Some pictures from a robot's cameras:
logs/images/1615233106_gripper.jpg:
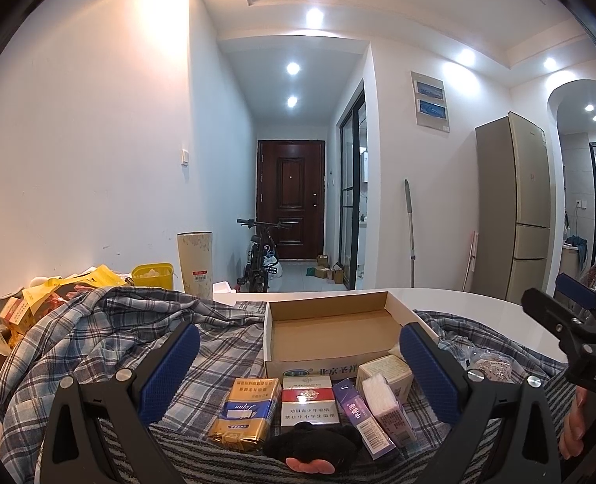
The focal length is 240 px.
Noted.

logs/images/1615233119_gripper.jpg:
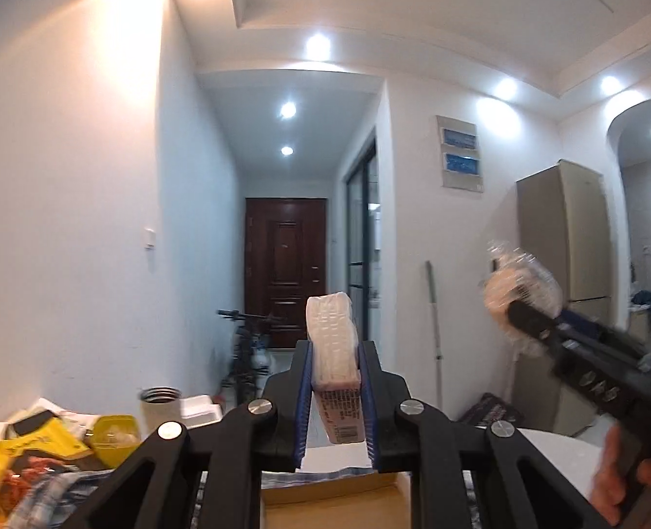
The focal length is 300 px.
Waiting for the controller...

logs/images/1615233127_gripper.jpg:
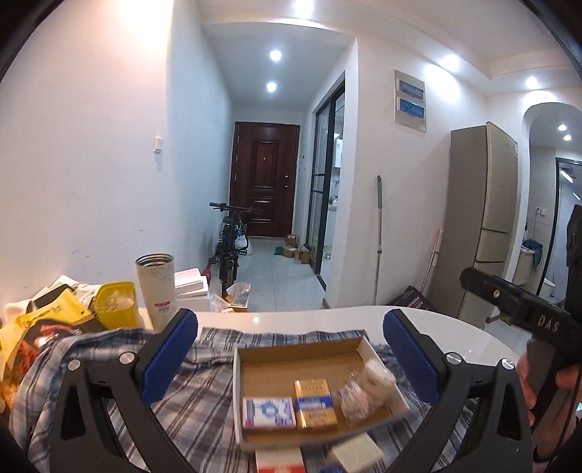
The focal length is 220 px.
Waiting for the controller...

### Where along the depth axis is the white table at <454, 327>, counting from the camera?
Around 48.4 cm.

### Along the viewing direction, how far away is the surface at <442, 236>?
Around 164.3 cm.

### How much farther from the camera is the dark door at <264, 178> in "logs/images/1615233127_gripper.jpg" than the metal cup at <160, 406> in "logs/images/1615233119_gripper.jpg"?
354.2 cm.

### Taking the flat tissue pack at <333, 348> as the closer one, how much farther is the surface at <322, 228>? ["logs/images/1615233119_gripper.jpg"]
Around 417.6 cm.

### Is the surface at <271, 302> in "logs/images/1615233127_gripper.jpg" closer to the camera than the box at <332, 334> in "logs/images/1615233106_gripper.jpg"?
Nope.

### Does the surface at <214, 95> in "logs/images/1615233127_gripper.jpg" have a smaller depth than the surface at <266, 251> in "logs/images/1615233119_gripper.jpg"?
Yep.

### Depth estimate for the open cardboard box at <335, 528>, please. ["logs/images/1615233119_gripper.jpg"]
Around 30.7 cm.

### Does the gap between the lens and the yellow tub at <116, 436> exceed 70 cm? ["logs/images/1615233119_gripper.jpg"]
Nope.

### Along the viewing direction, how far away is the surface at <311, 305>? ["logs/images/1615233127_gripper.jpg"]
Around 203.4 cm.

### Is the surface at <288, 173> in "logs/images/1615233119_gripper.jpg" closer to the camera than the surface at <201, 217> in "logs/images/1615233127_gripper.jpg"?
Nope.

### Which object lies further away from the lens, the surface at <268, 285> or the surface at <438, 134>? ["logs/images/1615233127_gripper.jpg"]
The surface at <268, 285>.

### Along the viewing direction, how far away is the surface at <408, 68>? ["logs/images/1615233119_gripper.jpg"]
Around 164.3 cm.

